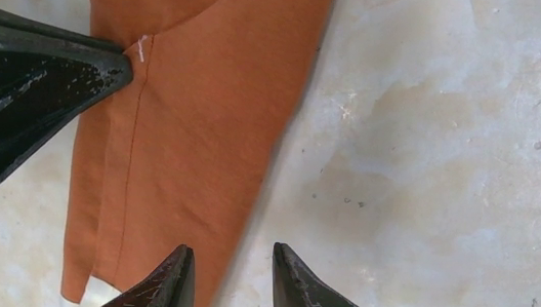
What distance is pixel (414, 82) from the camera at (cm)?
It's roughly 15.5 centimetres from the lens.
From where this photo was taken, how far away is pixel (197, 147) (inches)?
I'd say 7.2 inches.
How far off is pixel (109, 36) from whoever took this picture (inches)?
Close to 7.5 inches.
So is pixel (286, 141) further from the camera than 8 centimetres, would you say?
yes
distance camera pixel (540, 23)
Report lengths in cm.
It's roughly 14.0 centimetres from the lens.
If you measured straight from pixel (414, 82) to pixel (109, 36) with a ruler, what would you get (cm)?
Around 12.6 centimetres, point to point.
